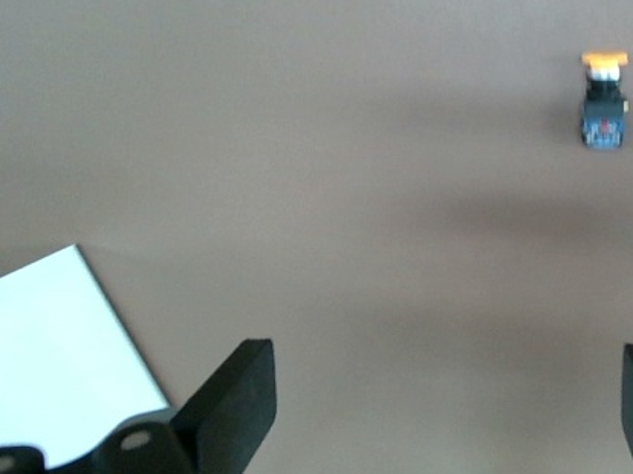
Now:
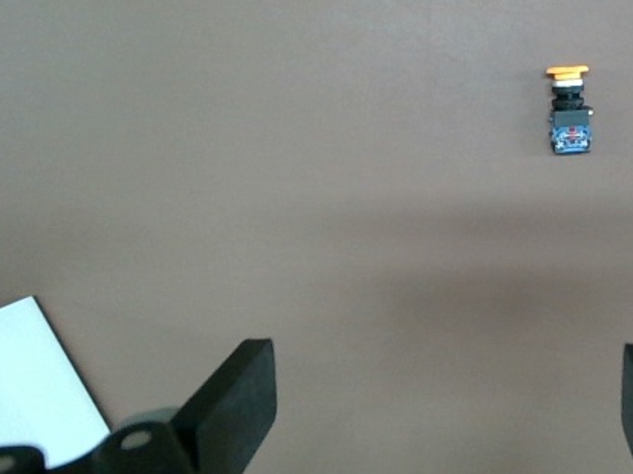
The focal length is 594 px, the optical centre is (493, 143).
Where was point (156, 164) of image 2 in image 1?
[183, 128]
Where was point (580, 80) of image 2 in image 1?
[617, 71]
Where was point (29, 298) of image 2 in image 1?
[72, 247]
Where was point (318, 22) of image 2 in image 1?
out of view
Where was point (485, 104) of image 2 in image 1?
[514, 87]
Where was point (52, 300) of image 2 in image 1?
[94, 250]
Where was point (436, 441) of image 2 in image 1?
[448, 411]
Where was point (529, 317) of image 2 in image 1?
[547, 305]
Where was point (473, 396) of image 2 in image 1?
[486, 374]
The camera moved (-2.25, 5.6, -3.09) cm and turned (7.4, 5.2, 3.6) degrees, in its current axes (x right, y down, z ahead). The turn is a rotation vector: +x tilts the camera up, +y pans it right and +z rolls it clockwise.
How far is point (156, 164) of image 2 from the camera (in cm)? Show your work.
In image 1: (183, 128)
Lens distortion: small
Corrected for the turn = (183, 128) rotated by (-7.4, -5.2, -3.6) degrees = (110, 229)
Parallax in y = 229 - 164 = 65 px
Pixels from centre = 229 - 143 = 86 px
Depth = (focal length * move down - pixels from centre * move ahead) / parallax = (594 * 5.6 - 86 * (-3.09)) / 65 = (3326.4 - (-265.74)) / 65 = 3592.14 / 65 = 55.3 cm
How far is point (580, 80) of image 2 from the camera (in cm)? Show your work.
In image 1: (617, 71)
Lens distortion: small
Corrected for the turn = (617, 71) rotated by (-7.4, -5.2, -3.6) degrees = (559, 143)
Parallax in y = 143 - 80 = 63 px
Pixels from centre = 143 - 143 = 0 px
Depth = (focal length * move down - pixels from centre * move ahead) / parallax = (594 * 5.6 - 0 * (-3.09)) / 63 = (3326.4 - 0) / 63 = 3326.4 / 63 = 52.8 cm
